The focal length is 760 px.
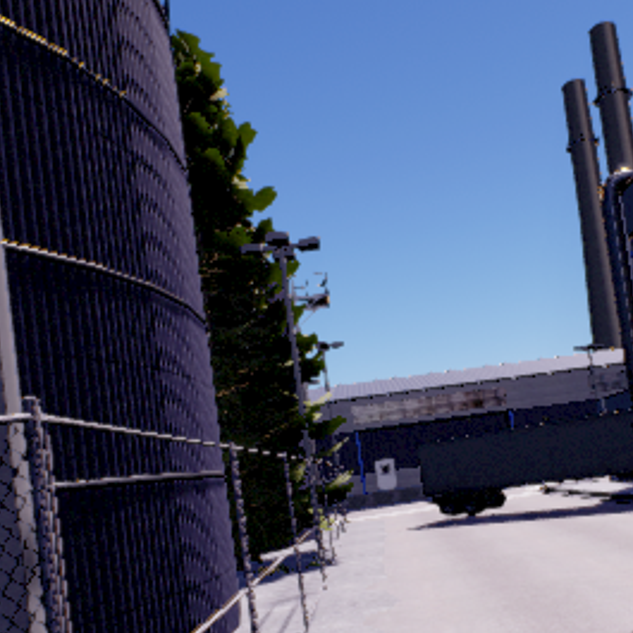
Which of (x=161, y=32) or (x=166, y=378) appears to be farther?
(x=161, y=32)

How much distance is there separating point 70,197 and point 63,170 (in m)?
0.37

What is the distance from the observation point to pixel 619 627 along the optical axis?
9.90 meters

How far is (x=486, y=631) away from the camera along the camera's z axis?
11.0 metres

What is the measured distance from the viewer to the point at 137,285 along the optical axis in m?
12.8

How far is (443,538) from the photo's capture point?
85.3 feet

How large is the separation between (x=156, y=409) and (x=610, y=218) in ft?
104

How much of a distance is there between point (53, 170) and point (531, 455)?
77.5 ft

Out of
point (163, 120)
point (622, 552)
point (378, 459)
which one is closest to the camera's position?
point (163, 120)

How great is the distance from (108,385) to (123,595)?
2974mm

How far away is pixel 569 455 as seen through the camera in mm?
29026

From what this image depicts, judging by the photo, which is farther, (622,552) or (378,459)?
(378,459)

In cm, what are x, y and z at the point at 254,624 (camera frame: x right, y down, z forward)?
(-67, 343, 823)

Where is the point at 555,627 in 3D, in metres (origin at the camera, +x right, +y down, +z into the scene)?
(3.57, 4.68, 10.54)

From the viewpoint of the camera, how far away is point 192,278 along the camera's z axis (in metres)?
15.6

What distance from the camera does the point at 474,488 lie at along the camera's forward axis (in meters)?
32.0

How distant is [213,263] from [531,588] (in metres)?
15.4

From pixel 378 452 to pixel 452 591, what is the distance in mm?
47582

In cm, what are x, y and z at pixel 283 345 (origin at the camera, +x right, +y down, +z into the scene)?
(-94, 111, 2535)

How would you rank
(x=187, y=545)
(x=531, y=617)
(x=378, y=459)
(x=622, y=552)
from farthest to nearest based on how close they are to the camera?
(x=378, y=459) > (x=622, y=552) > (x=187, y=545) > (x=531, y=617)

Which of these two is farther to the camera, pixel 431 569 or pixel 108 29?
pixel 431 569

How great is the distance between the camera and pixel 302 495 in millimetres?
23870

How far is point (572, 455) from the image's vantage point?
95.0ft
